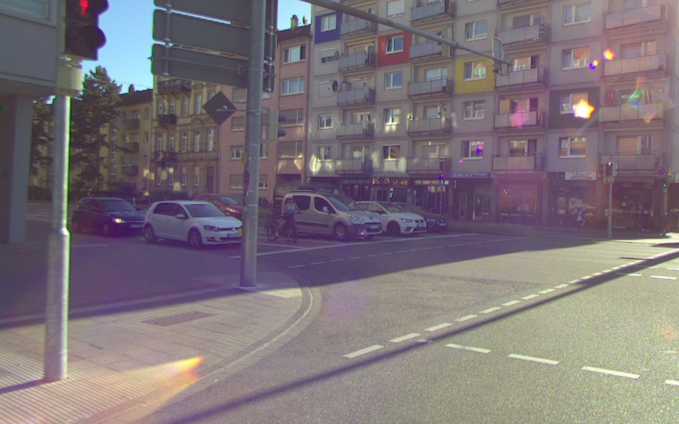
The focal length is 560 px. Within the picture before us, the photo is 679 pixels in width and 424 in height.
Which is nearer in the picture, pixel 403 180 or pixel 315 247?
pixel 315 247

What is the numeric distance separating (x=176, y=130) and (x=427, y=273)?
58747 mm

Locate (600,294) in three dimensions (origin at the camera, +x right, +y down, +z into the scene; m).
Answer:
(4.29, 1.30, 8.91)

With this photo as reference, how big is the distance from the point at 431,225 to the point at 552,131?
15596 millimetres

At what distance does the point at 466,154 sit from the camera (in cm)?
4092

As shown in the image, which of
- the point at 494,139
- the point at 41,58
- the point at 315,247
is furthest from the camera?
the point at 494,139

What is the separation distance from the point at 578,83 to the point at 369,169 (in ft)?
58.3

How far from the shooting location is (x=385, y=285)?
10.2 meters

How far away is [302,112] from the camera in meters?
51.8

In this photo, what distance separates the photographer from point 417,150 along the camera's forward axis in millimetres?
43933

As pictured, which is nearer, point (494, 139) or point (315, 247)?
point (315, 247)

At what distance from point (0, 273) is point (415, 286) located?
7.72 m

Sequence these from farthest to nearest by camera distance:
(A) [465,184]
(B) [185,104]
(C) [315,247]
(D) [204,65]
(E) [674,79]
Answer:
(B) [185,104] > (A) [465,184] > (E) [674,79] > (C) [315,247] > (D) [204,65]

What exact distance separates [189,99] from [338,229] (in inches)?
1900

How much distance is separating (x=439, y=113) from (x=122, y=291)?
36236 millimetres

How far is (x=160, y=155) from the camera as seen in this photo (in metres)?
65.9

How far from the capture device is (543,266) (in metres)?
12.5

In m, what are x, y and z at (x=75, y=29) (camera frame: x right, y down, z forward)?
(-2.08, -1.40, 4.68)

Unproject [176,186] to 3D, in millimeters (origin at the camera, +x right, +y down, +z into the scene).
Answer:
(-18266, -2826, 65947)

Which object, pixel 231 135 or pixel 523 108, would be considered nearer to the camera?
pixel 523 108

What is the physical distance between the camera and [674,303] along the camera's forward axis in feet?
26.3

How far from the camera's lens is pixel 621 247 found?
17.3 metres

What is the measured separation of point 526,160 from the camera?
3627 cm
